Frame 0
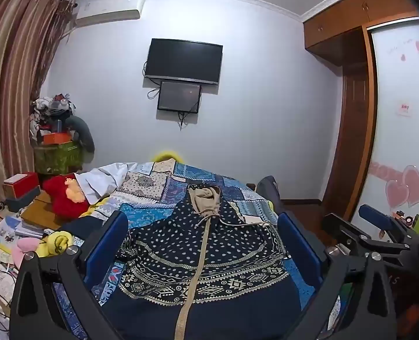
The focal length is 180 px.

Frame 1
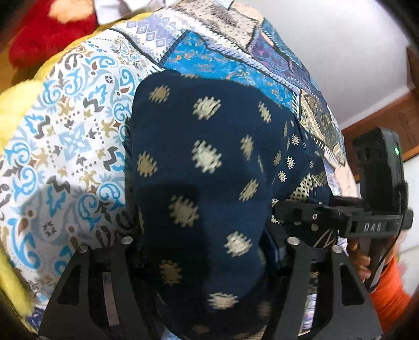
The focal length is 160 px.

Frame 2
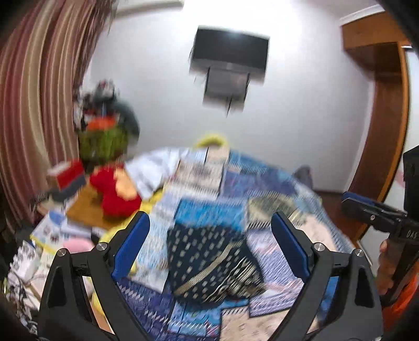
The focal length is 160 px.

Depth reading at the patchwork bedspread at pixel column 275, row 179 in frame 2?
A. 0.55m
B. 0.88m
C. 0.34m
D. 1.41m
B. 0.88m
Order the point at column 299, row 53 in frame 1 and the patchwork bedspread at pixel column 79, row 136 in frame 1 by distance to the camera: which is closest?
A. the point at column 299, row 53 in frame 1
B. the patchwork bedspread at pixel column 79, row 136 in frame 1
B. the patchwork bedspread at pixel column 79, row 136 in frame 1
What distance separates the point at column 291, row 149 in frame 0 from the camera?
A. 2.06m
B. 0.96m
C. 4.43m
A. 2.06m
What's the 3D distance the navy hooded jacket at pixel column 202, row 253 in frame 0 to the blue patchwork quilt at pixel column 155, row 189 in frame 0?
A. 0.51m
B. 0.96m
A. 0.51m
